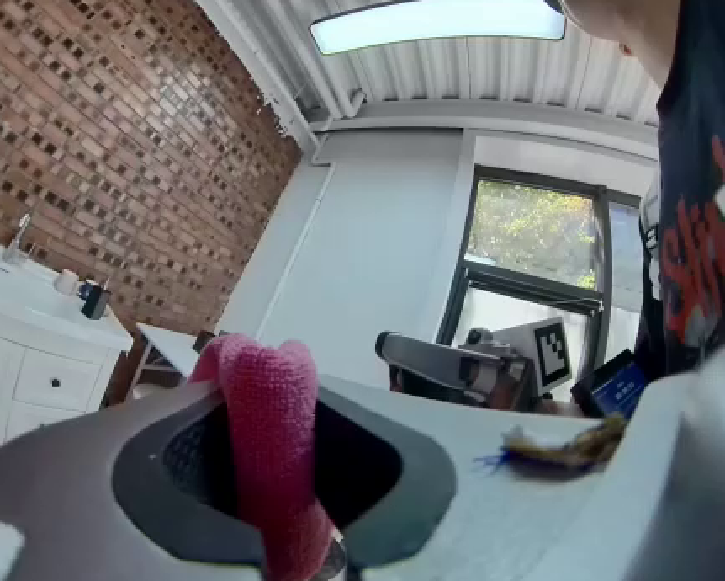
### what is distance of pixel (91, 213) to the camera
73.0cm

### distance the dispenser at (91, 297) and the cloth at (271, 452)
119.4cm

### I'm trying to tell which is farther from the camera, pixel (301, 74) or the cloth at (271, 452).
pixel (301, 74)

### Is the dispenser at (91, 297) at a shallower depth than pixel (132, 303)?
yes

